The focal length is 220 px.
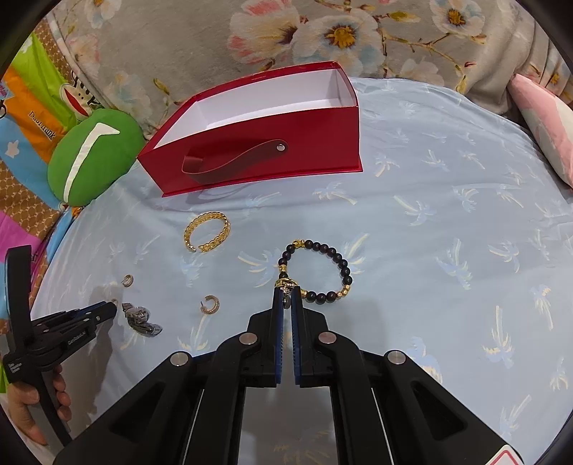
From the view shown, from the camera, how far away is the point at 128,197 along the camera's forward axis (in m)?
0.378

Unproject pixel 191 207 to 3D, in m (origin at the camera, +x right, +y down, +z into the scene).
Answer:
(-0.137, -0.047, 0.293)

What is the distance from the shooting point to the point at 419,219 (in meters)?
0.202

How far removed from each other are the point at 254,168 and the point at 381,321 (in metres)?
0.237

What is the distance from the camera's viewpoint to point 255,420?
120 millimetres

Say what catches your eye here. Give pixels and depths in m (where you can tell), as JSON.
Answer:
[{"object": "pink pillow", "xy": [544, 118]}, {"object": "bed", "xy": [430, 172], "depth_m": 0.244}, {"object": "beaded bracelet", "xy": [319, 270]}, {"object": "floral blanket", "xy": [251, 36]}, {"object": "red box", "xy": [272, 143], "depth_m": 0.245}, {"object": "bright cartoon-print quilt", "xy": [32, 118]}]

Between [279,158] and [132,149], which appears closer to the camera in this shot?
[279,158]

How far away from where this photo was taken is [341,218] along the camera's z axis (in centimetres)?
22.3

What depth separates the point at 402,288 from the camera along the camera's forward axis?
0.536ft

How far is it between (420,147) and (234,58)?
454 millimetres

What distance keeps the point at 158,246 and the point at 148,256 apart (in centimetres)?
2.0

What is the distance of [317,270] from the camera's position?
19.2 cm

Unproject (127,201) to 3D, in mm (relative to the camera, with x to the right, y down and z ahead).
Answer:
(-332, -82, 368)

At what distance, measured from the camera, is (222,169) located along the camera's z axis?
9.71 inches

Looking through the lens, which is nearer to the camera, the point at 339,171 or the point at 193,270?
the point at 193,270

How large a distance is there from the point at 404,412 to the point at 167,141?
455mm

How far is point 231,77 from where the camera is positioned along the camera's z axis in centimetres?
43.6

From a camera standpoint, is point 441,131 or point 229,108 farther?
point 229,108
